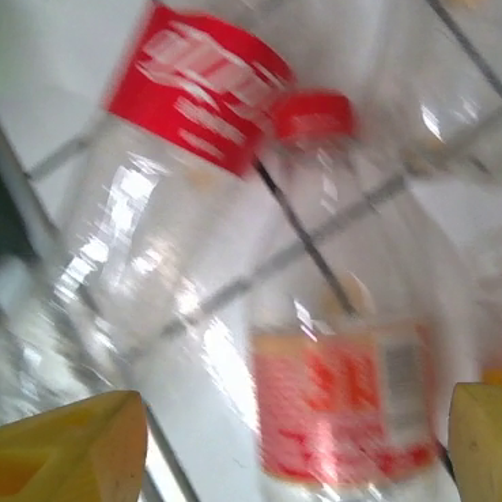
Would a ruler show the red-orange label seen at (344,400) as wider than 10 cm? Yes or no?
no

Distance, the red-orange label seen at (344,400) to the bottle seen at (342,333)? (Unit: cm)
2.0

